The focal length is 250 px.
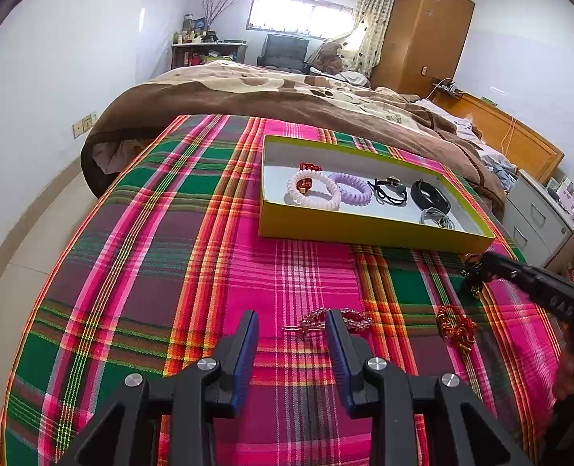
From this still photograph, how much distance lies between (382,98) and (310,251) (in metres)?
1.44

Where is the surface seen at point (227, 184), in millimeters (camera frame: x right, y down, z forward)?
(-62, -51, 252)

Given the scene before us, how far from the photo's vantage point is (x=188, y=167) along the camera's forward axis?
0.27 m

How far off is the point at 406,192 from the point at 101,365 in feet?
1.22

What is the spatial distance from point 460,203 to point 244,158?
0.31 m

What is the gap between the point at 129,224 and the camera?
0.600ft

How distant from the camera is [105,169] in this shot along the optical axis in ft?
2.40

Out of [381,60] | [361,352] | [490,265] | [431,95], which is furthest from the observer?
[381,60]

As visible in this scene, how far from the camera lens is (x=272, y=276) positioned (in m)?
0.17

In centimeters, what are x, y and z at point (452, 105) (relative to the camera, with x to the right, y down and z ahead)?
(143.6, -116.8, 162.4)

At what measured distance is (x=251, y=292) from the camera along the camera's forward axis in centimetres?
16.1

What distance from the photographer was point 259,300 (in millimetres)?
158

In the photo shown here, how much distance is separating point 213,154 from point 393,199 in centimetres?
22.9

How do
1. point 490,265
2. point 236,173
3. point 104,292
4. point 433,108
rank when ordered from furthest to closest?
point 433,108
point 236,173
point 490,265
point 104,292

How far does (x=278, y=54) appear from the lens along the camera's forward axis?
87.79 inches

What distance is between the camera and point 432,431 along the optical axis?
49 millimetres

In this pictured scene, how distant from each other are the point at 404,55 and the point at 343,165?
230.9 centimetres

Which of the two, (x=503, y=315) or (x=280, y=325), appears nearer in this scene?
(x=280, y=325)

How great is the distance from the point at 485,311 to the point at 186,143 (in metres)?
0.41

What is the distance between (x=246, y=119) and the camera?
0.41 metres

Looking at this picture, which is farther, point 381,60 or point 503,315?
point 381,60

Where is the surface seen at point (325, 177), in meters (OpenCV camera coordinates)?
(0.040, -0.059, 0.259)
